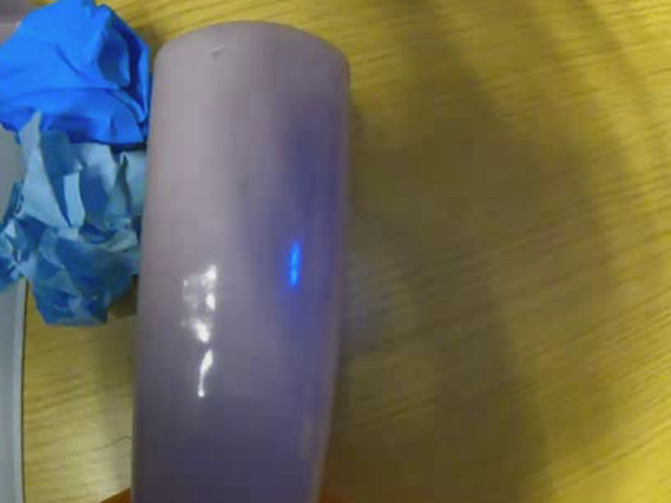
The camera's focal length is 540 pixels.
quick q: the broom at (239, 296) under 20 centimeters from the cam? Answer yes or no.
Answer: yes
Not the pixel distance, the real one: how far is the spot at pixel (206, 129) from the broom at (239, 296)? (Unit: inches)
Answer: 1.3 inches
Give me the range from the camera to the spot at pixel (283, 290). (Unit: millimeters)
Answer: 83 millimeters
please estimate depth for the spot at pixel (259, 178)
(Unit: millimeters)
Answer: 83 millimeters
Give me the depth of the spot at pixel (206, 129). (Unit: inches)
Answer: 3.3 inches
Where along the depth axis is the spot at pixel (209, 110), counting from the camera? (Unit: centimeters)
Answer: 8.3 centimeters
